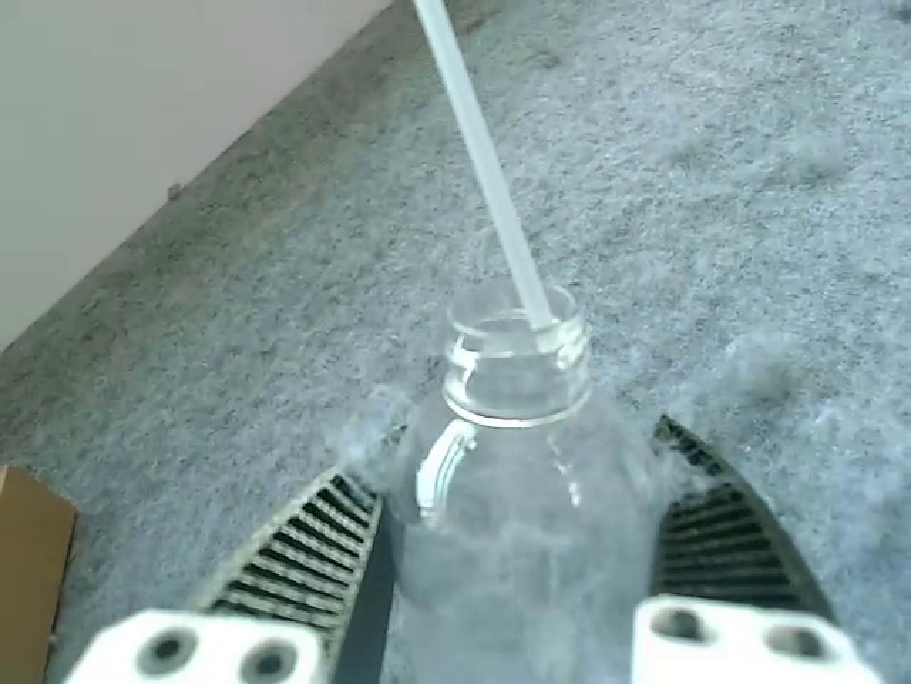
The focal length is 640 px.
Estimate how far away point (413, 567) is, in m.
0.106
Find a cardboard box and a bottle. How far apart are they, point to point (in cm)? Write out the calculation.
Cardboard box: pixel (36, 519), depth ≈ 26.7 cm
Bottle: pixel (523, 502), depth ≈ 10.0 cm
Gap in the image plane ≈ 19.0 cm
Depth gap = 26.7 - 10.0 = 16.7 cm
Straight-line distance = sqrt(gap in the image plane^2 + depth gap^2) = sqrt(19.0^2 + 16.7^2) = 25.3 cm
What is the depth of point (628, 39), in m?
0.382
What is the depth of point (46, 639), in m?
0.247
